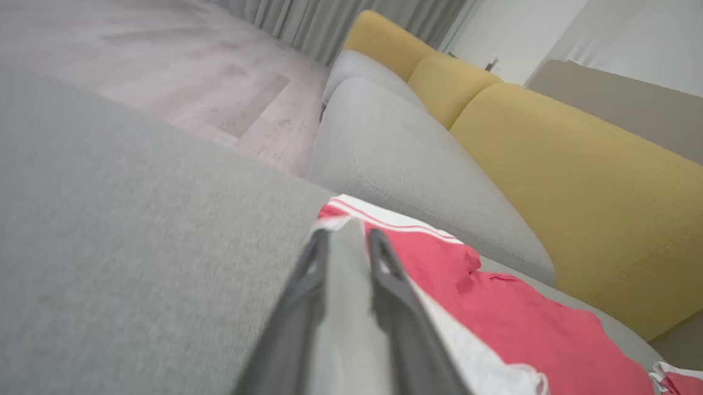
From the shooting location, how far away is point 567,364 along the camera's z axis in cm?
26.0

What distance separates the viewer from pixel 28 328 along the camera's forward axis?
111mm

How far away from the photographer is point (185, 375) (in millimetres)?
126

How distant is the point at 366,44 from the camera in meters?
2.507

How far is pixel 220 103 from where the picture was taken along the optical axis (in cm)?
129.4

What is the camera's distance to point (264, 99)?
159.4 cm

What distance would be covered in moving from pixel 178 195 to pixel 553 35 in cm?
205.4

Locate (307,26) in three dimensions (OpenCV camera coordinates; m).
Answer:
(-0.461, -1.815, 3.227)

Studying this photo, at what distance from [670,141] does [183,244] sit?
1.327m

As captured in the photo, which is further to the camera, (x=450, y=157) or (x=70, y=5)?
(x=70, y=5)

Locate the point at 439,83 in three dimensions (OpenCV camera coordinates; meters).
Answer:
(0.554, -0.717, 1.923)

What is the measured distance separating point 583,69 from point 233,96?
63.55 inches

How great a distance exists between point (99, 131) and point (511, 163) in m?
1.104

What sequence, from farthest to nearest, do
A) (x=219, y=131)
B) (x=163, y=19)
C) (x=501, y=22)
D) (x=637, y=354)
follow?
(x=501, y=22)
(x=163, y=19)
(x=219, y=131)
(x=637, y=354)

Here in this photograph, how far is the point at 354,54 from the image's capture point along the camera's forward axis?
2255mm

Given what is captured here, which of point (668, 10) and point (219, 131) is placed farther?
point (668, 10)

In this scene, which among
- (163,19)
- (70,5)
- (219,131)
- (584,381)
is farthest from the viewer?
(163,19)

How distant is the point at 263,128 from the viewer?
1305mm

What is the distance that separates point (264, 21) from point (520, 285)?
11.927 feet

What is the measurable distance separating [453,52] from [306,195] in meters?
3.026

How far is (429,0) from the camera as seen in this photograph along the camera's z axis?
3.142 metres

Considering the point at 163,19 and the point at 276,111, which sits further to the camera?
the point at 163,19

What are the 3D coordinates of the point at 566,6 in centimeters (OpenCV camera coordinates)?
(116.2, -103.8, 163.2)
